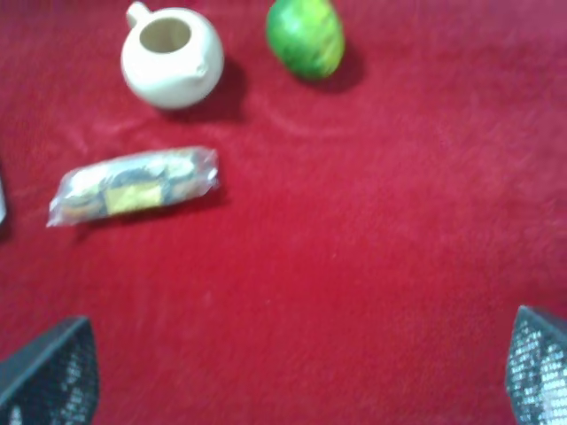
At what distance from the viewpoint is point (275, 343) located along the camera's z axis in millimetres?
395

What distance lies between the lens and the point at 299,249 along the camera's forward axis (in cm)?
43.1

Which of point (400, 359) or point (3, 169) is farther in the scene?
point (3, 169)

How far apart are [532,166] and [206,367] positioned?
30.9cm

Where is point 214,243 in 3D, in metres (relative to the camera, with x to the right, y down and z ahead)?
(-0.057, 0.025, 0.438)

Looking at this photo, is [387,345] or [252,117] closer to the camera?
[387,345]

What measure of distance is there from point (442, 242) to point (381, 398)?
5.16 inches

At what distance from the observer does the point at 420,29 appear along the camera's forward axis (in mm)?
537

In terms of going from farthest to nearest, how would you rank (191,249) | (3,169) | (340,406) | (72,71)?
(72,71), (3,169), (191,249), (340,406)

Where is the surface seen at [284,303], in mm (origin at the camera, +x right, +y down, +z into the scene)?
(-1, 68, 409)

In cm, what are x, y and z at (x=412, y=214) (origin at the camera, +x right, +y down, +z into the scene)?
(10.3, 0.1, 43.9)

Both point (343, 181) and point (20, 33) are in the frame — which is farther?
point (20, 33)

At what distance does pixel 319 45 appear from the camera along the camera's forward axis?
0.472 meters

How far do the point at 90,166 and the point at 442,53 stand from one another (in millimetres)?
339

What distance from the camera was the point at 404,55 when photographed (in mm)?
522

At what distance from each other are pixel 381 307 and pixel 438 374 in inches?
2.36

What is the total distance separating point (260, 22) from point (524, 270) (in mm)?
348

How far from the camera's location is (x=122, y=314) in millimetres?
414

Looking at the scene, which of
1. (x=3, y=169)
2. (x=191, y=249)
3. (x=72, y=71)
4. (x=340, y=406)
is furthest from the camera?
(x=72, y=71)

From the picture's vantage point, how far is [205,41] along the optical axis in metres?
0.473

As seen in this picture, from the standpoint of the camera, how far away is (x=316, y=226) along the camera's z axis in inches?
17.32

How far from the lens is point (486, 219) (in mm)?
433

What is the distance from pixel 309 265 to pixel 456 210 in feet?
0.419
